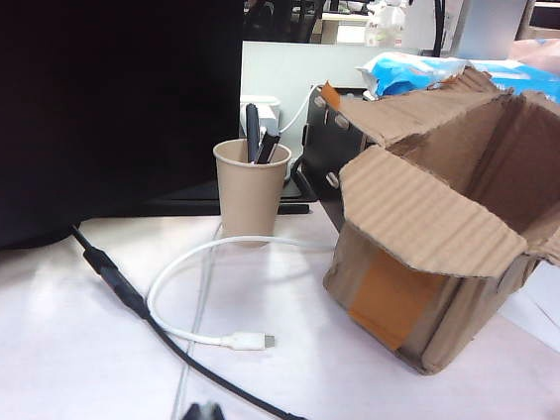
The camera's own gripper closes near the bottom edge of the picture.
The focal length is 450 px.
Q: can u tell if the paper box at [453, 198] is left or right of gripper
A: right
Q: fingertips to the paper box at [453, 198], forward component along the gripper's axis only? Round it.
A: 0.16 meters
